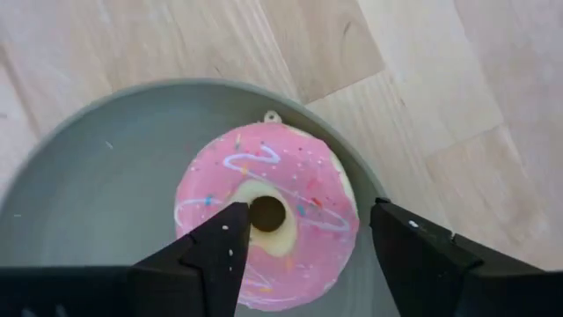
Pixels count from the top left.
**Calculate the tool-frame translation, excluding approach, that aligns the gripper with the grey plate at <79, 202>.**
4.9 in to the left, then 0.9 in down

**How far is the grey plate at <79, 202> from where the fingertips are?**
~5.3 in

